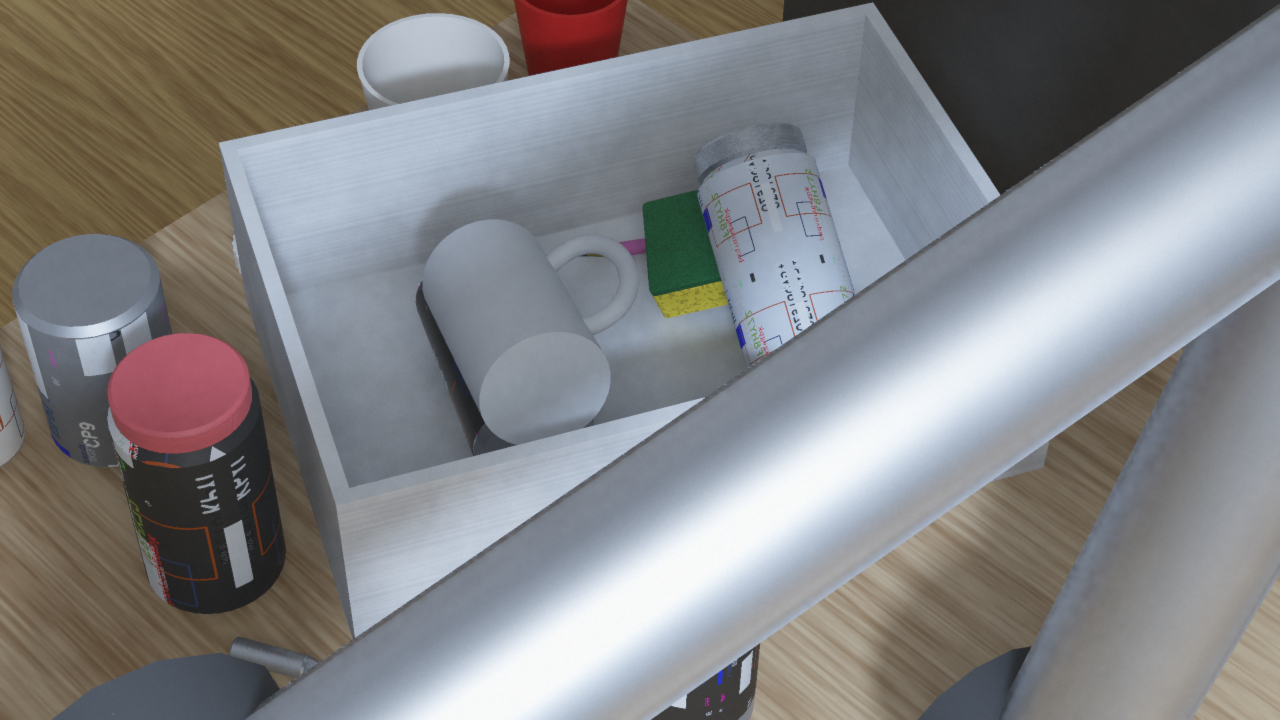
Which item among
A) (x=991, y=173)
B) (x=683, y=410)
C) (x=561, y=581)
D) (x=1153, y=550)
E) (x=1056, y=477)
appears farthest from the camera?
(x=991, y=173)

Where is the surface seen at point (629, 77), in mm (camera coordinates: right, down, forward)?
(-6, -158, 1217)

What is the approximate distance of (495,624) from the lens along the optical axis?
23.07 inches

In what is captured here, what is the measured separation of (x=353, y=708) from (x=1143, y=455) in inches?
12.65

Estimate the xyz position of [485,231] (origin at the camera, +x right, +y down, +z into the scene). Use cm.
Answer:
(-7.8, -6.5, 109.9)

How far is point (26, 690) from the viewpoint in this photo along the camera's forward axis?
1.071 metres

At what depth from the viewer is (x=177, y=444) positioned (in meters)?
1.002

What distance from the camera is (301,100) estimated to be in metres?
2.525

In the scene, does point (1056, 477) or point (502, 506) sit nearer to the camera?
point (502, 506)

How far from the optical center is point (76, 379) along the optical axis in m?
1.108

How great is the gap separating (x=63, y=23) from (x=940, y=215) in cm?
167.8

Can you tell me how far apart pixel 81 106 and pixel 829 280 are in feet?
5.194

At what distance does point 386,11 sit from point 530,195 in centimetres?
143.8

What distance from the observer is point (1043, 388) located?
60.1cm

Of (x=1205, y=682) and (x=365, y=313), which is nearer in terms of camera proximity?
(x=1205, y=682)

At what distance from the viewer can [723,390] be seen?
0.616 meters

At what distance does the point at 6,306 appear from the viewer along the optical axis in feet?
7.542
